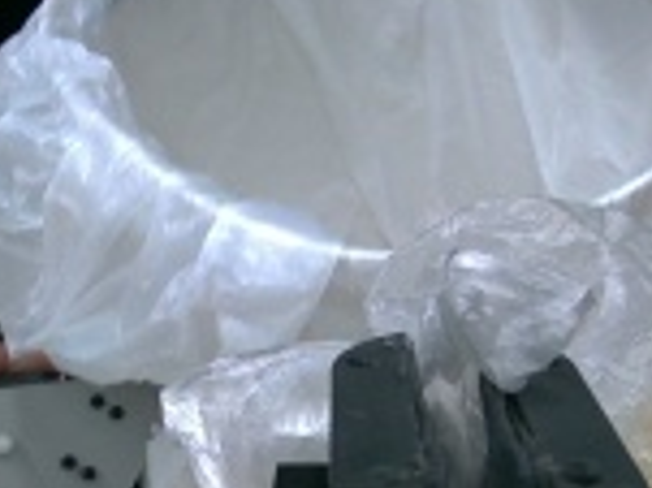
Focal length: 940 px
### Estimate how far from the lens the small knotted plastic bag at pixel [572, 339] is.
Close to 4.3 in.

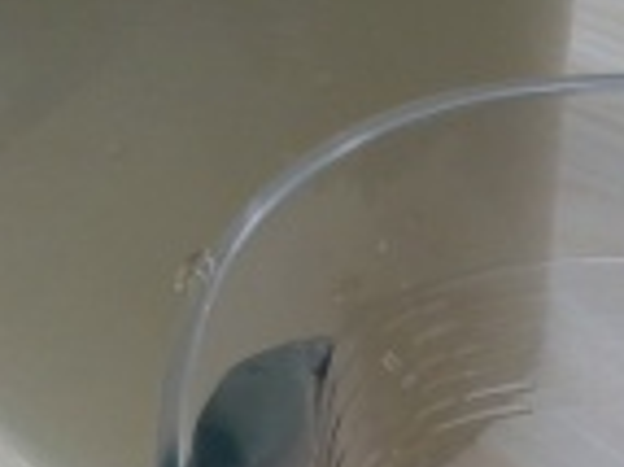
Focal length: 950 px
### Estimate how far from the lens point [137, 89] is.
Close to 4.6 in.

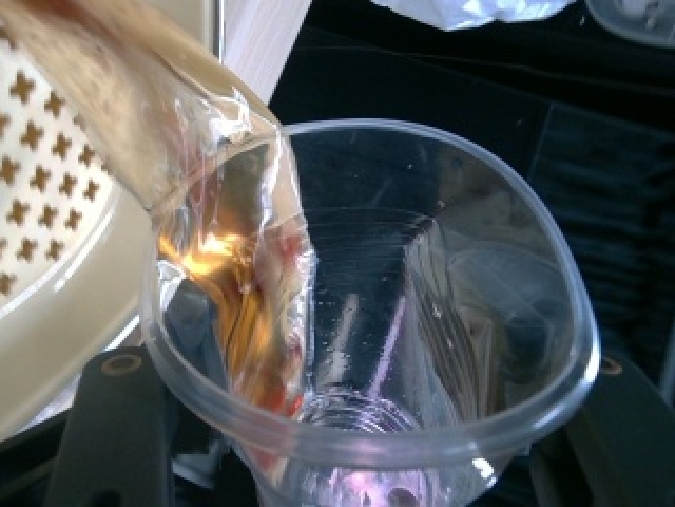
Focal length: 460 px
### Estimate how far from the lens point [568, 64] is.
Close to 60.3 in.

